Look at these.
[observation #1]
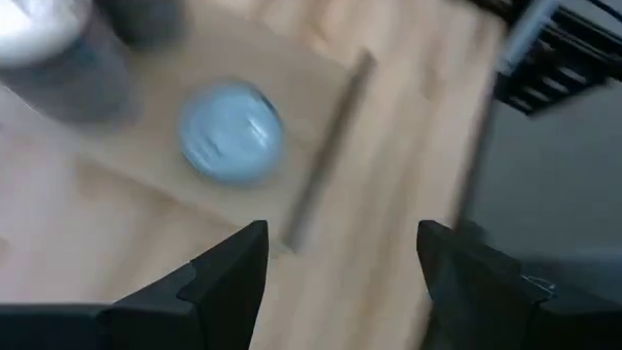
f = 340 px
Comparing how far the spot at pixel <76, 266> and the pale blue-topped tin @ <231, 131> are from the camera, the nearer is the pale blue-topped tin @ <231, 131>.
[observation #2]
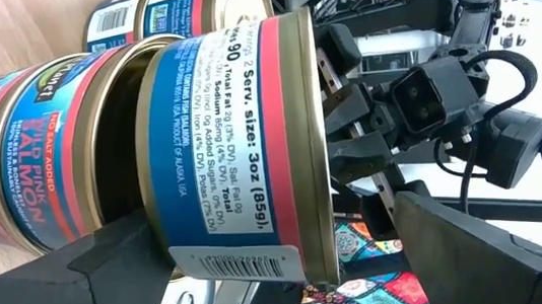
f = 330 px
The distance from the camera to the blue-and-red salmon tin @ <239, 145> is 74 millimetres.
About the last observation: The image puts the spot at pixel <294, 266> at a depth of 84 millimetres.
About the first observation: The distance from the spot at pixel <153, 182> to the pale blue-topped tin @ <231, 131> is 79 millimetres.
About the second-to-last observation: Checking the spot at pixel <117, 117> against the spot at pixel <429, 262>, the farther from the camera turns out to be the spot at pixel <117, 117>.
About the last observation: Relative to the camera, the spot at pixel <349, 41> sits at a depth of 284 millimetres.
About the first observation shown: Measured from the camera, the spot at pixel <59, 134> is 275 millimetres away.
